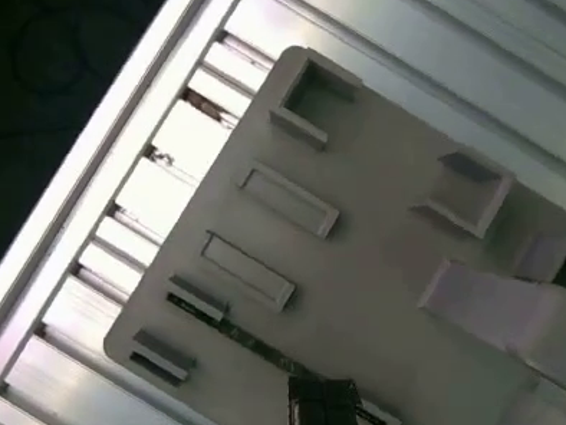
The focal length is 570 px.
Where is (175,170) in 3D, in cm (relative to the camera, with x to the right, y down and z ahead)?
(-6.2, -2.5, 33.1)

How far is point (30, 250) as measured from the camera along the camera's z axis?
0.327 m

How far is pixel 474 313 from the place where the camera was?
9.58 inches

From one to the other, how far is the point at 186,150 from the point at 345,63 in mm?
106

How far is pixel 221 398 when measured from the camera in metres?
0.324

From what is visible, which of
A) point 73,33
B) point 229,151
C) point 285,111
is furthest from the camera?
point 73,33

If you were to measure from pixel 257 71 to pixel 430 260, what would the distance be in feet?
0.485

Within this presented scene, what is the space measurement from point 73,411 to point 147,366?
65 mm

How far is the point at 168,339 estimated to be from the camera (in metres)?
0.322

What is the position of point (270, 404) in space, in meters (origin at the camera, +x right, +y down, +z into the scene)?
(-0.007, 0.107, 0.324)

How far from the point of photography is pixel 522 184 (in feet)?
1.074

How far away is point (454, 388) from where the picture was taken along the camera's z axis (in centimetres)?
32.8

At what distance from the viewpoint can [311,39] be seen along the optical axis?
331 mm

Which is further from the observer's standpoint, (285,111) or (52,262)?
(52,262)

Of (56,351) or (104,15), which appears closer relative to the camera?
(56,351)

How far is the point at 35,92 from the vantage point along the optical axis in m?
1.144

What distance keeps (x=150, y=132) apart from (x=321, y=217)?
11.1 cm

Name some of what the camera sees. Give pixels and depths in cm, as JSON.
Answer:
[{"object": "grey holder plate", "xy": [374, 218], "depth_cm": 32.4}, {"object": "tall post", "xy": [519, 313], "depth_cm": 20.2}]
